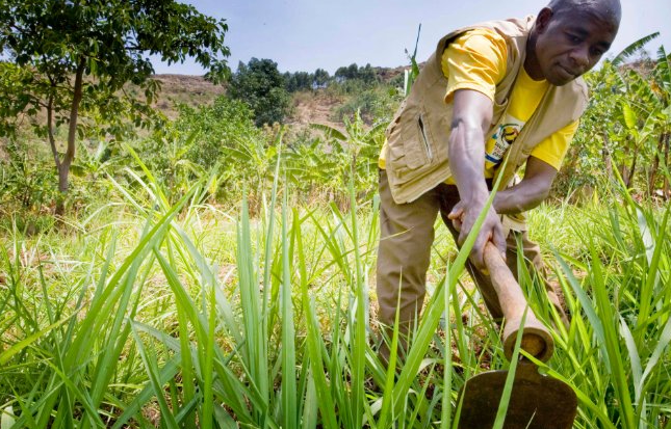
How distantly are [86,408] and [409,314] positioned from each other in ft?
4.39

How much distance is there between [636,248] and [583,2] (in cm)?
79

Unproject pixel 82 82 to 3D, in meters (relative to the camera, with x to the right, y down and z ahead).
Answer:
(-3.20, -1.67, 5.67)

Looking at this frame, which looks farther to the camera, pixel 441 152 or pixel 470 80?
pixel 441 152

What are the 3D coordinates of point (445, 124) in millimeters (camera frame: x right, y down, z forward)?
(392, -323, 1619)

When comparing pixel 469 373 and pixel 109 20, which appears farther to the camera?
pixel 109 20

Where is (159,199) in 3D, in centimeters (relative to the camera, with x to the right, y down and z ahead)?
(-48, -4, 122)

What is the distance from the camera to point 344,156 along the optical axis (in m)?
7.84

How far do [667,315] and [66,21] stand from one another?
6148mm

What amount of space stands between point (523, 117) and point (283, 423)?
1.42 m

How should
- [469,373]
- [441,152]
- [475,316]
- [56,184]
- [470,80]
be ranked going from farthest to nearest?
[56,184] → [475,316] → [441,152] → [470,80] → [469,373]

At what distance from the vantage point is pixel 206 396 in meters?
0.65

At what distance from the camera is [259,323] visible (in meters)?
0.84

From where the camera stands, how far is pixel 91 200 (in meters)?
6.35

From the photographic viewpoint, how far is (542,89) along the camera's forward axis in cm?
167

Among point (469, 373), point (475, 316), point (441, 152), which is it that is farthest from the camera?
point (475, 316)

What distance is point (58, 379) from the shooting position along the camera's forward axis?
87cm

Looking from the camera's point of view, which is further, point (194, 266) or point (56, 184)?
point (56, 184)

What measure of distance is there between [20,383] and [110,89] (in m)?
5.33

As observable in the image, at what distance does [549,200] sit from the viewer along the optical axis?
8358mm

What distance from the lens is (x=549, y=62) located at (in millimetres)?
1470

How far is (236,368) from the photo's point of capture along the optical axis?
1.50 meters

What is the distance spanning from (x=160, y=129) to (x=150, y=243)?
6.27 meters
